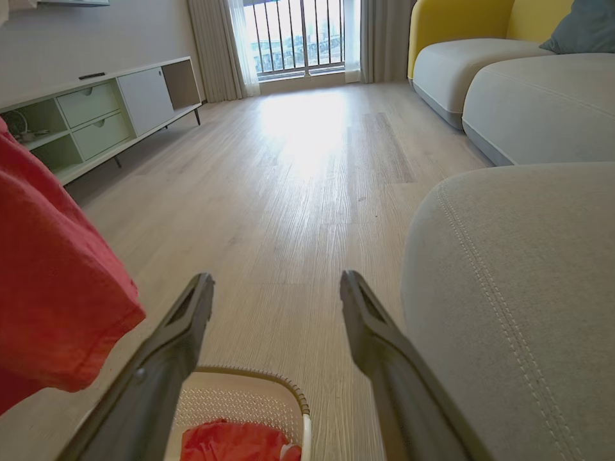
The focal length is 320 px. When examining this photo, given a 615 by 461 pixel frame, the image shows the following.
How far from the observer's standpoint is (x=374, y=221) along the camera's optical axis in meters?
1.042

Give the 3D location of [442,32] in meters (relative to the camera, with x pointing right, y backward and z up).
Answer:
(0.927, -2.242, 1.361)

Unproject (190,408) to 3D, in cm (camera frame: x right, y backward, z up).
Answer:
(-17.7, -46.2, -27.1)

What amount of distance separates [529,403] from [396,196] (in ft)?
3.225

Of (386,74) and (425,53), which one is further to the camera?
(386,74)

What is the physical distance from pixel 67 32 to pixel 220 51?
1683mm

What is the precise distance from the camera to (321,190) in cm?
126.0

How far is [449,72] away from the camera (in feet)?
5.278

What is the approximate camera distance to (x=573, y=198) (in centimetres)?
36.6

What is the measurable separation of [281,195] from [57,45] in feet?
4.740

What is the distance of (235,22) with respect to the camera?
287.9cm

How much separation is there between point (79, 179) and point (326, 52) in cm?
255.0

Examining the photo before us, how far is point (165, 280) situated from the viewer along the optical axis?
880 mm

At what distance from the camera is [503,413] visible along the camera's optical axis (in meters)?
0.243

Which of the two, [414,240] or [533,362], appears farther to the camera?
[414,240]

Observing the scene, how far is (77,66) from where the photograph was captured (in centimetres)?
158.6

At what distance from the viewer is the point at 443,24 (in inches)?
87.31

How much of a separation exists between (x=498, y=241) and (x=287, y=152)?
1.426m

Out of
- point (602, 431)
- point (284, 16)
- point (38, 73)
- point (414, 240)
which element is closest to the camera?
point (602, 431)

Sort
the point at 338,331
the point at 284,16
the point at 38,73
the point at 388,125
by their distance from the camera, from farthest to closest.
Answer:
the point at 284,16 > the point at 388,125 > the point at 38,73 > the point at 338,331

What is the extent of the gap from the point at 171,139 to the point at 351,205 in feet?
5.374

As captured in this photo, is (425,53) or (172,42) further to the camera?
(172,42)

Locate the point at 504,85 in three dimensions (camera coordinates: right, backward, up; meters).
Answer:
(0.670, -1.134, 0.495)
